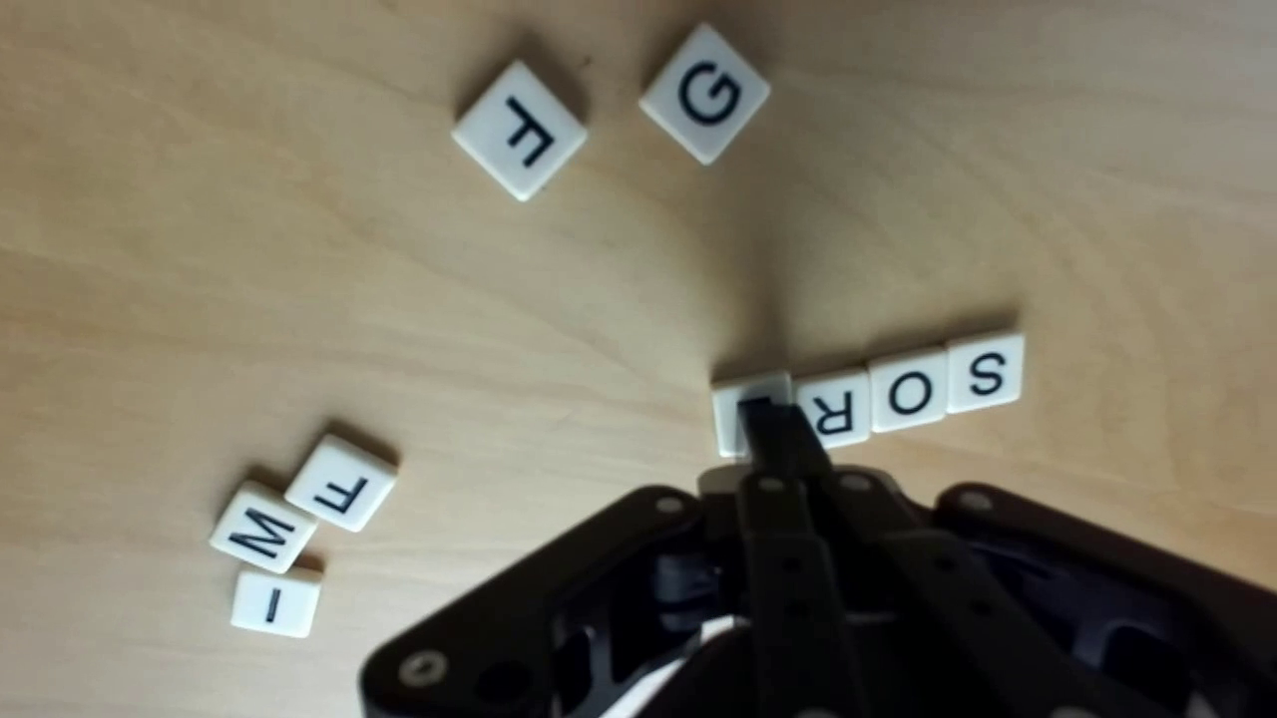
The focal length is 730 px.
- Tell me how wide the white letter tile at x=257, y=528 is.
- 0.019m.
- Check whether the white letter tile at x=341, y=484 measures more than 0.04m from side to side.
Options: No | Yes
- No
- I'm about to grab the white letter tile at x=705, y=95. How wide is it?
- 0.018m.
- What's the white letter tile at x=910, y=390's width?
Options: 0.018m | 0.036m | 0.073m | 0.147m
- 0.018m
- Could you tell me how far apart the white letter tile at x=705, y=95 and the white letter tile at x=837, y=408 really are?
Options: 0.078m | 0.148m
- 0.078m
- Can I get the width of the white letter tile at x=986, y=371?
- 0.018m.
